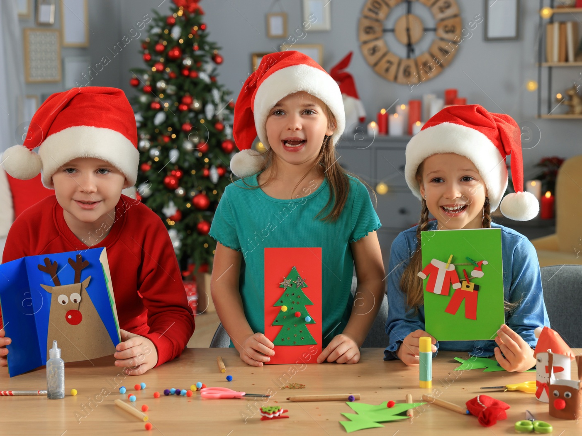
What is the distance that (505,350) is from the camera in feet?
3.71

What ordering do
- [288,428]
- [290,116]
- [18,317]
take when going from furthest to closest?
[290,116]
[18,317]
[288,428]

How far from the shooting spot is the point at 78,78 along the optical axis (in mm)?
5116

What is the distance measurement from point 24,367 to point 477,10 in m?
4.53

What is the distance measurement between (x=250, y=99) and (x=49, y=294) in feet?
2.28

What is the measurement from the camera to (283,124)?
1.38 m

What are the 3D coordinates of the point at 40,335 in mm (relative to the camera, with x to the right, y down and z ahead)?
(-502, 236, 1168)

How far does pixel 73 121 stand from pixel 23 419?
681 mm

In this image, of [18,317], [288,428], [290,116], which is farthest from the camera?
[290,116]

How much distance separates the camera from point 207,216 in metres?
4.03

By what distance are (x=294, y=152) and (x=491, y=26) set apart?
3.98 m

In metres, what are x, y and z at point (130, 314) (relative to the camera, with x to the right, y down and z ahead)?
(-0.40, 0.24, 1.47)

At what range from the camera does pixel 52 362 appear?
1.06 meters

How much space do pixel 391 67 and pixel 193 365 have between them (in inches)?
164

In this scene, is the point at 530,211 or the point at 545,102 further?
the point at 545,102

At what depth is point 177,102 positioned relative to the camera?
3943 mm

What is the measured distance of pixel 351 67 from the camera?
502 centimetres

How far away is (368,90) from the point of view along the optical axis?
5.02 m

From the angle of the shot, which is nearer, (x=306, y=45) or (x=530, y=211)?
(x=530, y=211)

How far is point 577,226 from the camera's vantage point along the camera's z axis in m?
3.68

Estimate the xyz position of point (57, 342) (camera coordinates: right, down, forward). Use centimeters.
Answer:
(-47, 25, 117)

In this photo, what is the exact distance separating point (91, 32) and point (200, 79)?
6.24ft

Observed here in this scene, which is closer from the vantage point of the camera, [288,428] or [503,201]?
[288,428]
